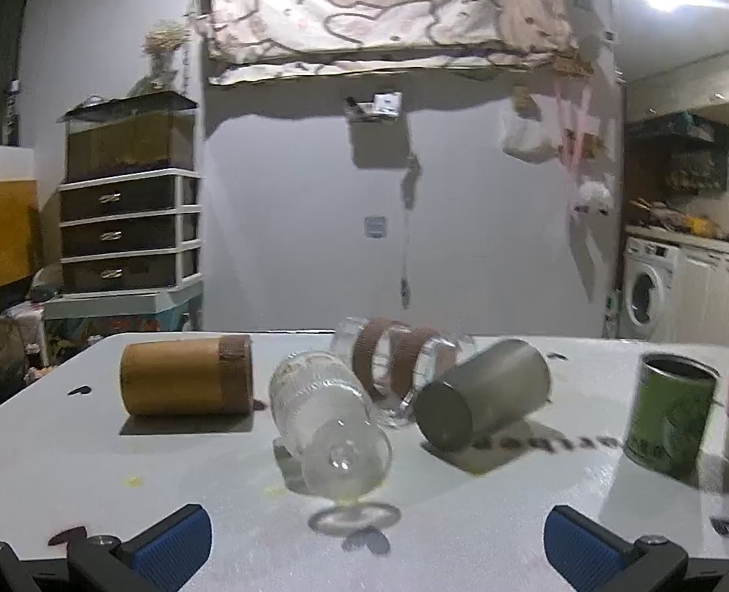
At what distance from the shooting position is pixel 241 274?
4.370 ft

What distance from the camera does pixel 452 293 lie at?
1.33 m

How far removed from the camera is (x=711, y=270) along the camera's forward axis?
7.052ft

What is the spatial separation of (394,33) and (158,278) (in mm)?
837

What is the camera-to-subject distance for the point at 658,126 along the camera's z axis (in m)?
2.73

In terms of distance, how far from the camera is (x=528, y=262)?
4.273 feet

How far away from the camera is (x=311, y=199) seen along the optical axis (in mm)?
1298

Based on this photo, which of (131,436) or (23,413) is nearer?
(131,436)

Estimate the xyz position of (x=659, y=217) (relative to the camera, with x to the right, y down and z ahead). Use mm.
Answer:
(1908, -593, 2892)

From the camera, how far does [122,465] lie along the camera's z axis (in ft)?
1.14

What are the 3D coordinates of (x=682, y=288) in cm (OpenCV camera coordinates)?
(176.1, -11.5, 242.4)

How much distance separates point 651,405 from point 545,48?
1.12m

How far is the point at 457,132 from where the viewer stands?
1.25m

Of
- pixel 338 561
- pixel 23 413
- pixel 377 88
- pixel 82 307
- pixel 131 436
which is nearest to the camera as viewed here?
pixel 338 561

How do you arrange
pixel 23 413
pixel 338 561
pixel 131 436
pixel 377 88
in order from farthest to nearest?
pixel 377 88
pixel 23 413
pixel 131 436
pixel 338 561

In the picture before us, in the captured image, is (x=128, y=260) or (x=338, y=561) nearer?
(x=338, y=561)

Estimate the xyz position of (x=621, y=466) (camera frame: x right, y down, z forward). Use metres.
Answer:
(0.207, 0.130, 0.351)

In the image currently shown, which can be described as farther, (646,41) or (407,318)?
(646,41)

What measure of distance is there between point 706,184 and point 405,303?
2686 millimetres

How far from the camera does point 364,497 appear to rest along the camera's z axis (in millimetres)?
318

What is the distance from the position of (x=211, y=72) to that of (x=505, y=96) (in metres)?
0.76

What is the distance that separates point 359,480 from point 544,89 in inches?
47.93

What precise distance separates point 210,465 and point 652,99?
3.46m
